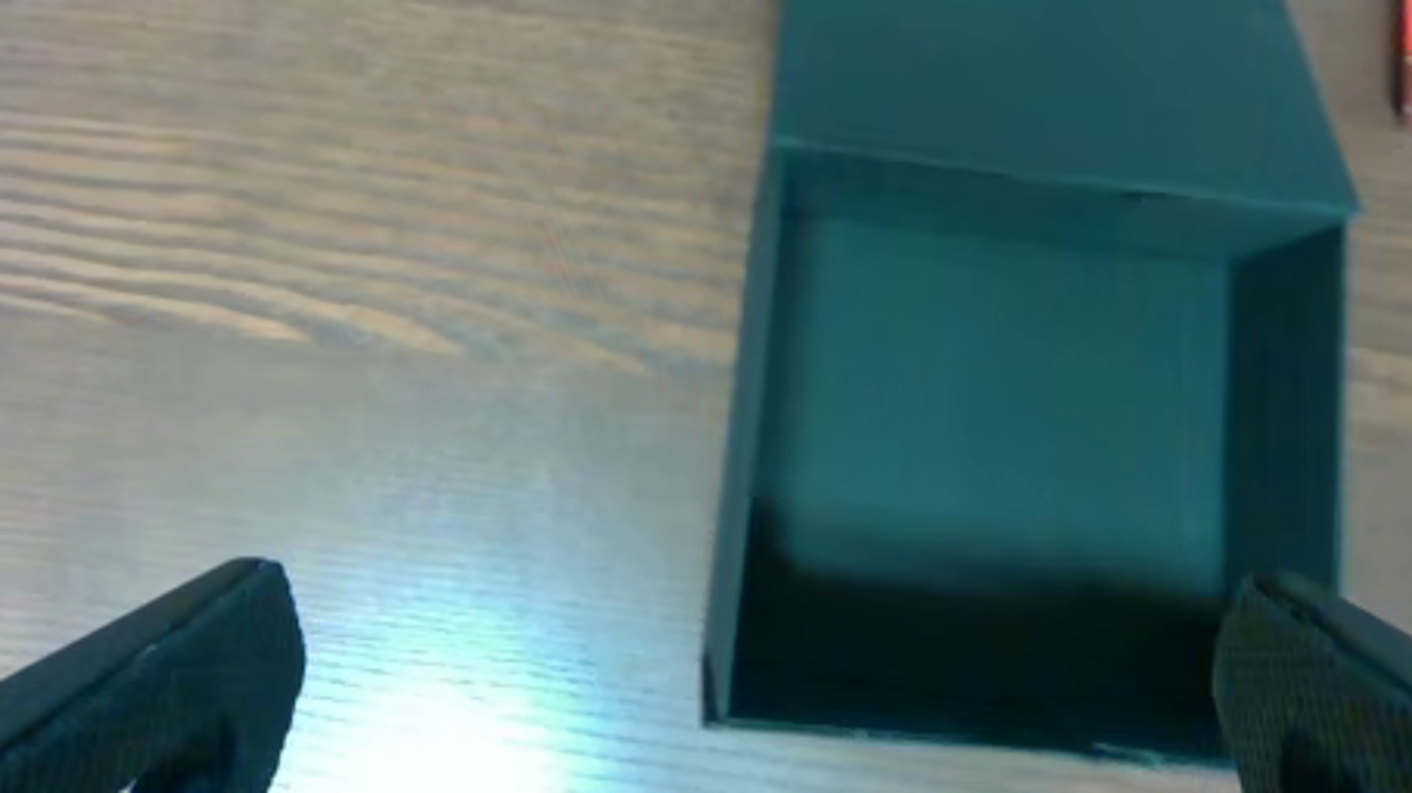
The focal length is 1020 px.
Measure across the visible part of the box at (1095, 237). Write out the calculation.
True span: about 20.0 cm
Edge pixels: (757, 204), (1342, 262)
Span in the image = sqrt((1342 - 757)^2 + (262 - 204)^2) = 588 px
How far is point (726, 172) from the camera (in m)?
0.410
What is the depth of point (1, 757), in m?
0.060
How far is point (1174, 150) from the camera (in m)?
0.344
